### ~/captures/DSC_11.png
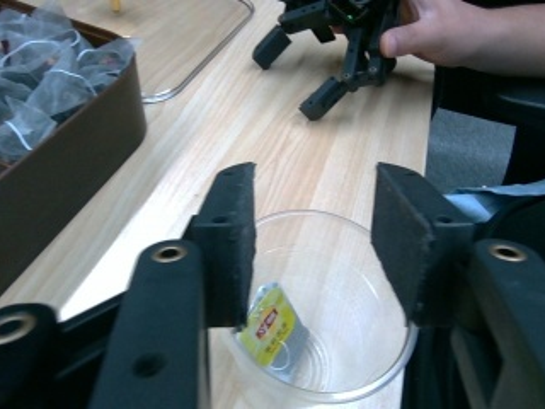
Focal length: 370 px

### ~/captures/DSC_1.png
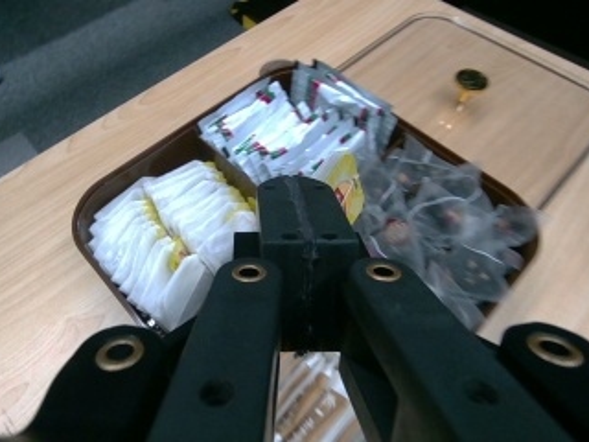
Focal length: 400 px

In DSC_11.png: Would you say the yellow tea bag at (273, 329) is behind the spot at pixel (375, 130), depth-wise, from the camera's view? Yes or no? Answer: No
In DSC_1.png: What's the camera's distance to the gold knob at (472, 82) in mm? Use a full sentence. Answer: The image puts the gold knob at (472, 82) at a depth of 407 millimetres.
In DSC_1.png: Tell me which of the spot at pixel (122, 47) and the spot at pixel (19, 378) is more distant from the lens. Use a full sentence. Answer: Between the spot at pixel (122, 47) and the spot at pixel (19, 378), the more distant from the lens is the spot at pixel (122, 47).
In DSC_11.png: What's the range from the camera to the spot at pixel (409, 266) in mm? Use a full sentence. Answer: The spot at pixel (409, 266) lies at roughly 87 millimetres from the camera.
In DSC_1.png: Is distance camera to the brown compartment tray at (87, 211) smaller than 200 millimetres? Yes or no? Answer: No
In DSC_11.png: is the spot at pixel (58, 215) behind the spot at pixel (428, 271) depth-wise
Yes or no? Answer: Yes
